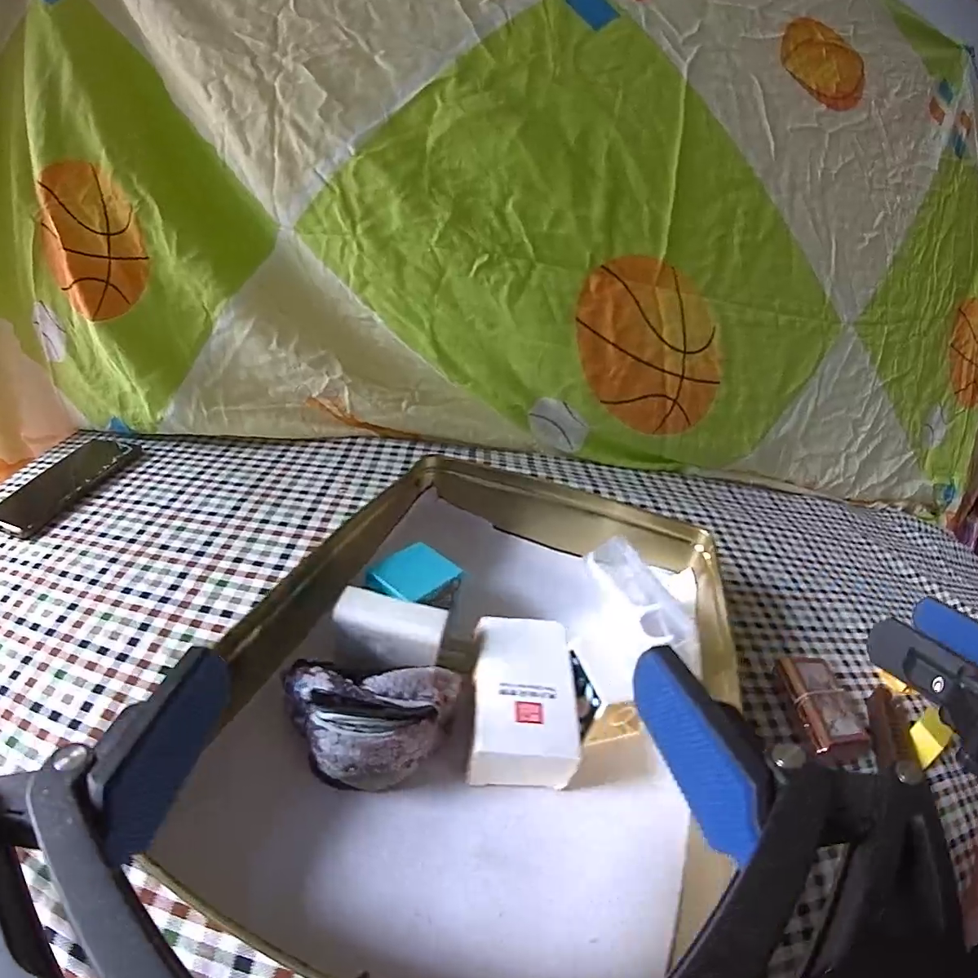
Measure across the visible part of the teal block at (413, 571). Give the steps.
Real size ≈ 4.1 cm
Edge pixels: (379, 561), (459, 585)
Size in the image = sqrt((459 - 379)^2 + (585 - 561)^2) = 84 px
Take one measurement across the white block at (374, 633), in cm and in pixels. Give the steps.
Real size ≈ 4.7 cm
Edge pixels: (330, 621), (438, 651)
Size in the image = sqrt((438 - 330)^2 + (651 - 621)^2) = 112 px
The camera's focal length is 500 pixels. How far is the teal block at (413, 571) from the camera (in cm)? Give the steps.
Depth = focal length * real size / size in the image = 500 * 4.1 / 84 = 24.4 cm
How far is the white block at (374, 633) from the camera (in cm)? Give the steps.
Depth = focal length * real size / size in the image = 500 * 4.7 / 112 = 21.0 cm
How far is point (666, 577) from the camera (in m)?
0.294
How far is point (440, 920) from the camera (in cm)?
12.2
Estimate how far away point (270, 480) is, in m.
0.390
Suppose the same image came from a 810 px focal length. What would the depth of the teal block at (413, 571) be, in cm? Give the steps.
Depth = focal length * real size / size in the image = 810 * 4.1 / 84 = 39.5 cm
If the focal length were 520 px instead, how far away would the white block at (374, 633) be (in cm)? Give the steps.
Depth = focal length * real size / size in the image = 520 * 4.7 / 112 = 21.8 cm
